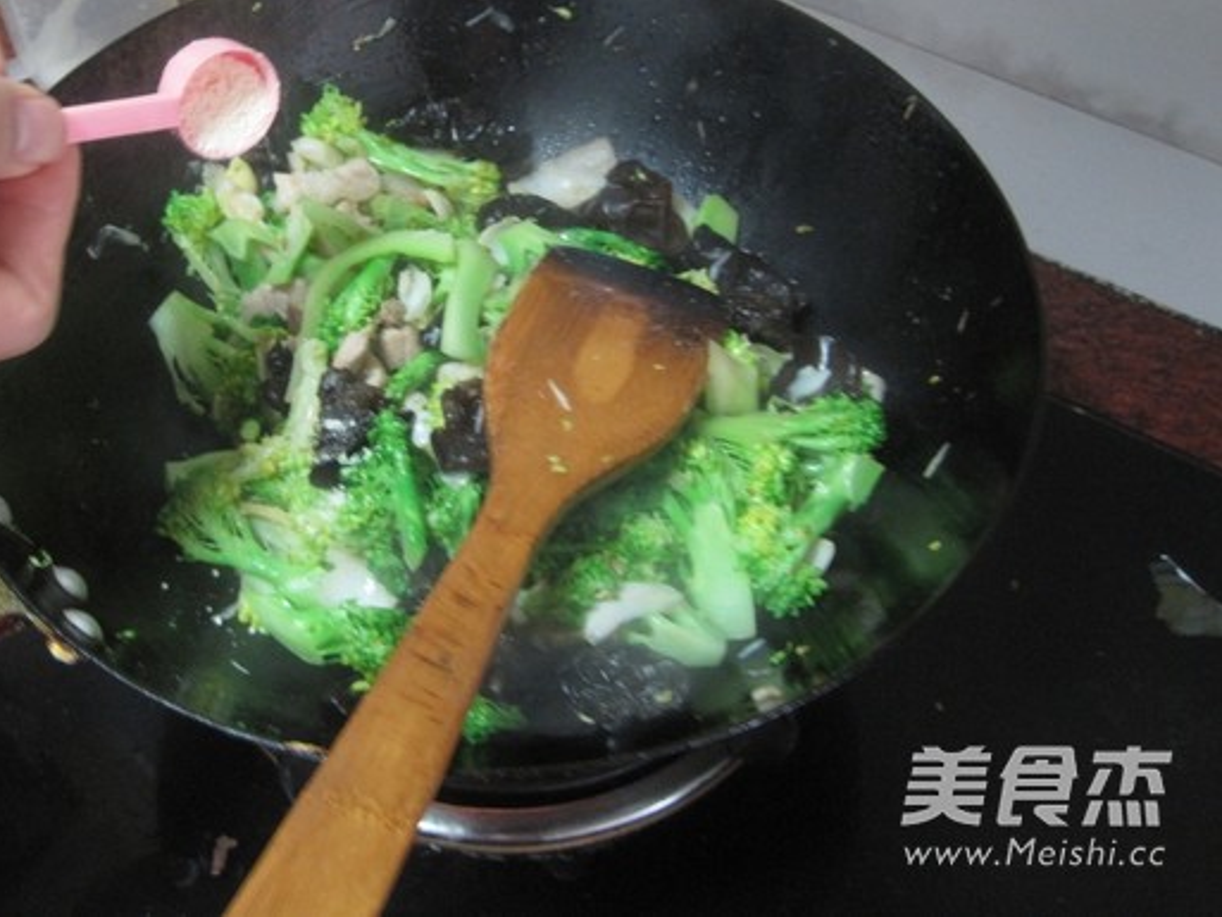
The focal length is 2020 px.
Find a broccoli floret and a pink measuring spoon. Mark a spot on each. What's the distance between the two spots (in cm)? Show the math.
Broccoli floret: at (396, 153), depth ≈ 61.9 cm
Pink measuring spoon: at (194, 101), depth ≈ 50.1 cm
Difference across the image ≈ 4.4 cm
Depth difference = 61.9 - 50.1 = 11.8 cm
Total distance = √(difference across the image² + depth difference²) = √(4.4² + 11.8²) = 12.6 cm
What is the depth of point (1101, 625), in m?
0.551
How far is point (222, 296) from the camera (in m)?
0.605
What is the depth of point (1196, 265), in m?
0.598
